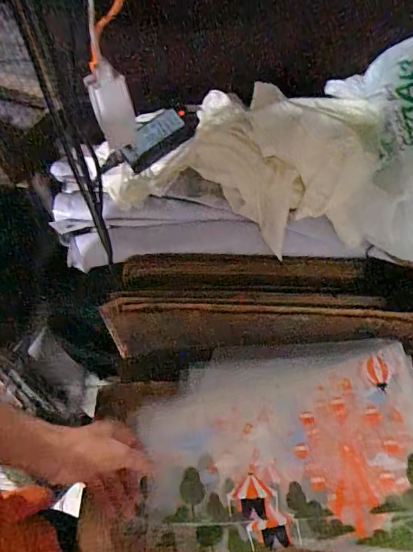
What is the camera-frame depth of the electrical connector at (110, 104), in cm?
42.4
